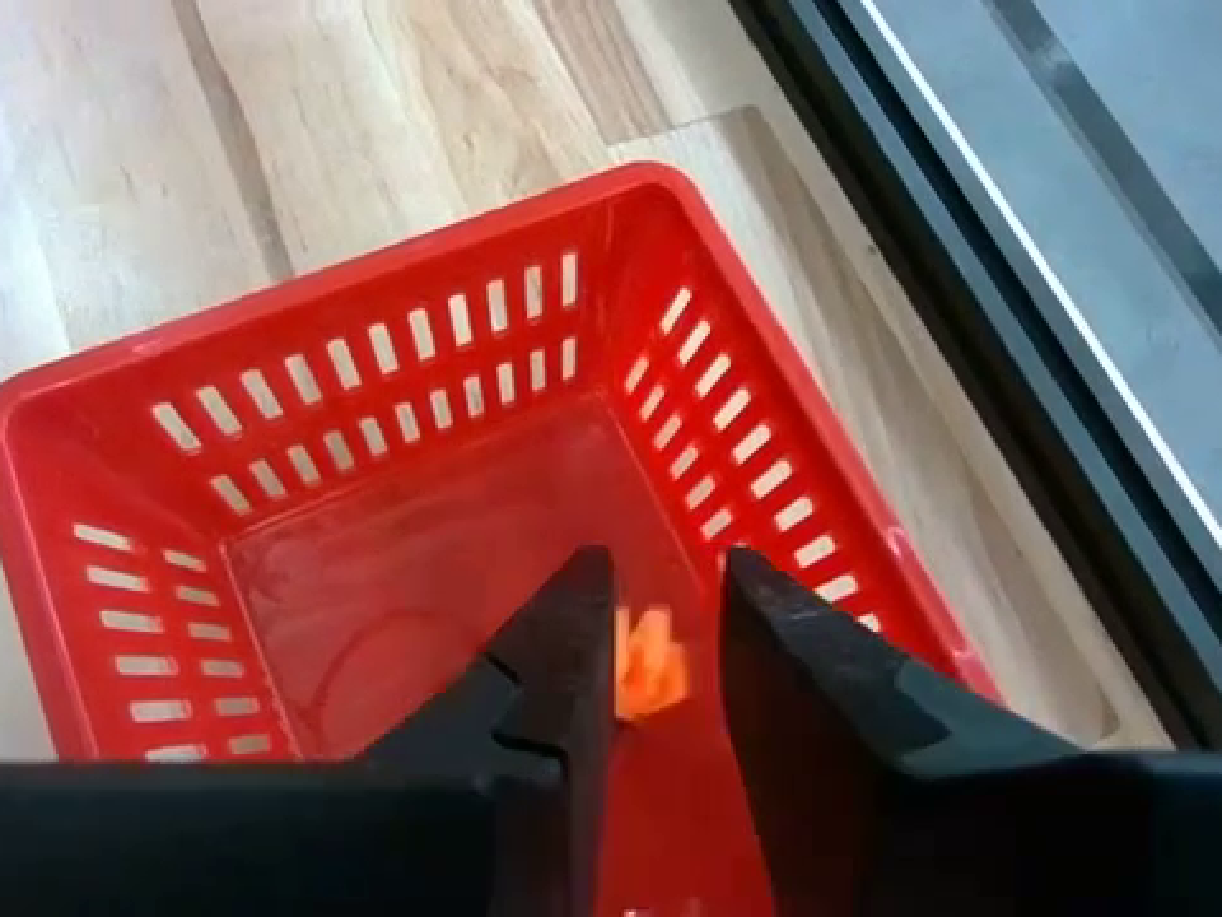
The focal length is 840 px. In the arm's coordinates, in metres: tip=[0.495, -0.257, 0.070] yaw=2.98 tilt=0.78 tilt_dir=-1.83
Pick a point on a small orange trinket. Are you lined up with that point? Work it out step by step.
Small orange trinket: pixel (650, 661)
Spot straight below the gripper: (631, 670)
Gap right in the picture ≈ 0.004 m
Gap up in the picture ≈ 0.002 m
Picture right, in the arm's axes = (cos(yaw), sin(yaw)) = (cos(2.98), sin(2.98)) = (-0.987, 0.161)
Picture up, in the arm's axes = (-sin(yaw), cos(yaw)) = (-0.161, -0.987)
Move = gap right · picture right + gap up · picture up = 0.004 · (-0.987, 0.161) + 0.002 · (-0.161, -0.987) = (-0.004, -0.001) m
New position = tip + move = (0.495, -0.257) + (-0.004, -0.001) = (0.491, -0.258) m
Distance to move = √((-0.004)² + (-0.001)²) = 0.004 m
Lined up (within 0.02 m)? 0.004 < 0.02, so yes
